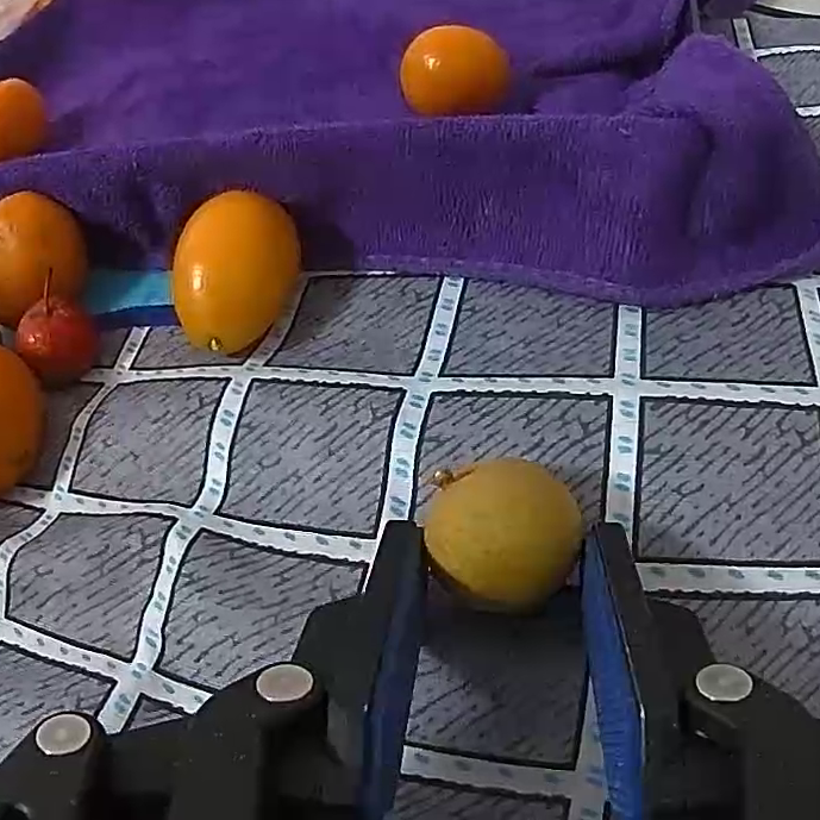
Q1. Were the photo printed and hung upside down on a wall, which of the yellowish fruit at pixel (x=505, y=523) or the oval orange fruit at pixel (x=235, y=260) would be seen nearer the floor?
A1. The oval orange fruit

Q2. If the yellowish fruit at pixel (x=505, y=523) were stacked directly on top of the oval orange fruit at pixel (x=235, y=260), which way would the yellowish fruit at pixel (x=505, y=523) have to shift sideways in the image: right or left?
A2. Left

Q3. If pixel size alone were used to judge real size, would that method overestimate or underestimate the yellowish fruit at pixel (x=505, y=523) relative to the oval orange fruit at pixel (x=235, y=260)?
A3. Overestimate

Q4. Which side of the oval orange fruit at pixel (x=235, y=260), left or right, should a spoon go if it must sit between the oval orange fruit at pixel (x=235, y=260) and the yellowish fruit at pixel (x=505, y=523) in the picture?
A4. Right

